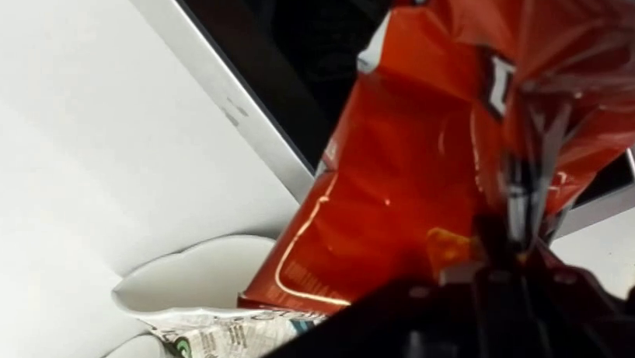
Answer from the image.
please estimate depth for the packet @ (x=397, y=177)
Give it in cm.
15.2 cm.

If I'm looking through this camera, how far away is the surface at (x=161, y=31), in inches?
10.4 in.

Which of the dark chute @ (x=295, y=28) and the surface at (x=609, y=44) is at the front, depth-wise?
The surface at (x=609, y=44).

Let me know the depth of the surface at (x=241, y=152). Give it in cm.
30.1 cm.

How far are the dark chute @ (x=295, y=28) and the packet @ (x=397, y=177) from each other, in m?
0.504 m.

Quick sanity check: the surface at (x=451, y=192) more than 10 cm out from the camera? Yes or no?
Yes.

